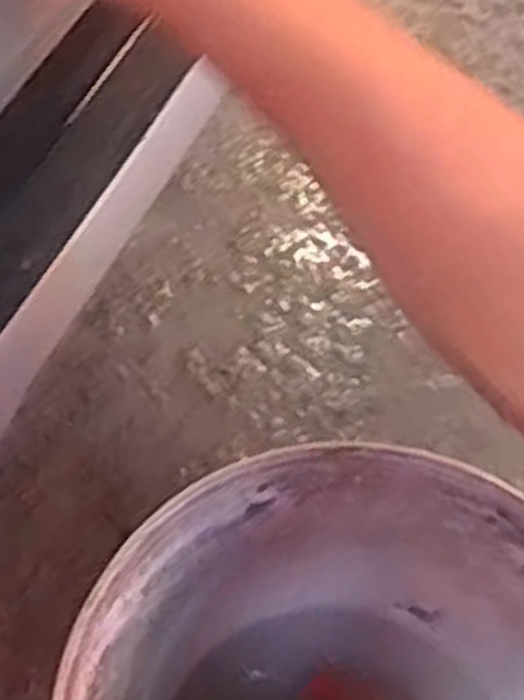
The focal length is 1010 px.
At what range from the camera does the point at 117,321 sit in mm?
982

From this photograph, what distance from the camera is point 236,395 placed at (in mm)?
938

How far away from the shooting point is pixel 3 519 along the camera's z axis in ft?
2.828

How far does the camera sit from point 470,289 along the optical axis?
1.127ft

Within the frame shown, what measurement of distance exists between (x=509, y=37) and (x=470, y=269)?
917 millimetres

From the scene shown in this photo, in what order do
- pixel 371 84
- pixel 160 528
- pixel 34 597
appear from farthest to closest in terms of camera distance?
pixel 34 597, pixel 160 528, pixel 371 84

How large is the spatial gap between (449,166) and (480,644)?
0.440m

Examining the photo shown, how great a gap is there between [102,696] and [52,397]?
427 mm

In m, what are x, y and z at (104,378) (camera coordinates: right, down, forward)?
(-0.149, 0.027, 0.949)

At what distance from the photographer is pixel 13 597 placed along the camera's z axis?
82.3 centimetres

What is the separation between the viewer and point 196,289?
99.7 cm

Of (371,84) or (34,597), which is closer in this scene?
(371,84)

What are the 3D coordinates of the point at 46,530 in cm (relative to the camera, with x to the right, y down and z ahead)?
(-18.6, 15.6, 86.5)

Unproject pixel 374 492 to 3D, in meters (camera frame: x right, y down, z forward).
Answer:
(0.064, 0.082, 0.596)

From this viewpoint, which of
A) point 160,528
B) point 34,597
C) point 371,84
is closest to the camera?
point 371,84

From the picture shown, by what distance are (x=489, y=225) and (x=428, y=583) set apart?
382mm

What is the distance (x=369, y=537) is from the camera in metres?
0.650

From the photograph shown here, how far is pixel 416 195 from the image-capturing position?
0.335 metres

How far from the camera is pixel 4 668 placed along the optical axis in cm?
80.7
